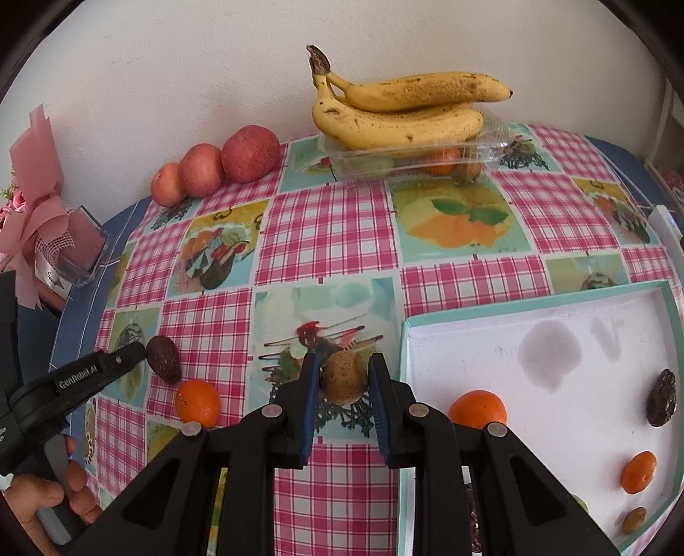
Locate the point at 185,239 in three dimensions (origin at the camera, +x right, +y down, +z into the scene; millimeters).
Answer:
(-194, -67, 280)

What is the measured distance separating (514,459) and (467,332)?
12.3 cm

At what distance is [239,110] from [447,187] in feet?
1.015

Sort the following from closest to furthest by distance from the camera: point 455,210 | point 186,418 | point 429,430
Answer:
point 429,430, point 186,418, point 455,210

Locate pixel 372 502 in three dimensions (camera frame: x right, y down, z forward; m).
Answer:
(0.020, 0.135, 0.130)

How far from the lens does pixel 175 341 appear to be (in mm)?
219

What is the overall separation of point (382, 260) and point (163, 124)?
41.9 centimetres

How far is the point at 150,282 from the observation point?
265 millimetres

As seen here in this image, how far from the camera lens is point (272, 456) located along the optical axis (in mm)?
62

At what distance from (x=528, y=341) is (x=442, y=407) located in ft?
0.257

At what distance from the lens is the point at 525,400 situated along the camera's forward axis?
0.133m

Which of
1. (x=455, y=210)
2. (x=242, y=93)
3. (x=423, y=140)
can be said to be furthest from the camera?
(x=242, y=93)

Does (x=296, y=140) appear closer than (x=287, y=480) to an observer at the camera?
No

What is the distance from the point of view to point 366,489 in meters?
0.135

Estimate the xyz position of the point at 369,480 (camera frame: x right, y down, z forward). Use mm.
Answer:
(18, 120, 138)

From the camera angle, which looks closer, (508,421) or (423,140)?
(508,421)

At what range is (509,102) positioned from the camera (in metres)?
0.250

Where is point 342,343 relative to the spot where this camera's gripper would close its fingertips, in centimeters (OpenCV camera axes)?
(0.0, -0.1, 5.7)

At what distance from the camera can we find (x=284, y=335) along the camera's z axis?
0.198 metres

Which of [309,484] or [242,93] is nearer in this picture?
[309,484]

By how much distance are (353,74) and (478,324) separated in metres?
0.332

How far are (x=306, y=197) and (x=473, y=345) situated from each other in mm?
216

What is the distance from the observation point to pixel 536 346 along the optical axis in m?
0.146

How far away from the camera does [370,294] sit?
195mm

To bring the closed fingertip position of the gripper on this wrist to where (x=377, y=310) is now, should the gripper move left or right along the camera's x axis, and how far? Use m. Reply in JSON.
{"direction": "right", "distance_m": 0.025}

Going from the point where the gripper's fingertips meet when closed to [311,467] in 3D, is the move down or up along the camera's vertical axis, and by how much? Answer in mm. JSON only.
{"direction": "down", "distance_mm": 81}

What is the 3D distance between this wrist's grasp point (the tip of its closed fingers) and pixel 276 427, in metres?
0.063
